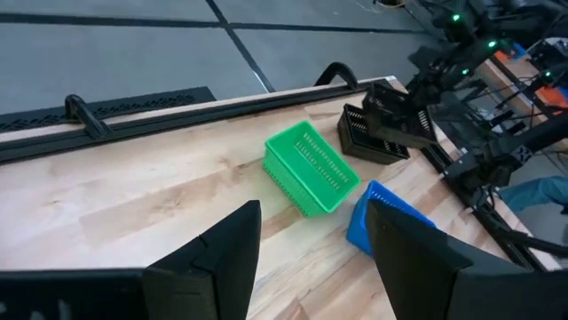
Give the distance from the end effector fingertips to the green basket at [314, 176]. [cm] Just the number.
44.3
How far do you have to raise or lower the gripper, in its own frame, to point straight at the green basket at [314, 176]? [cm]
15.6 down
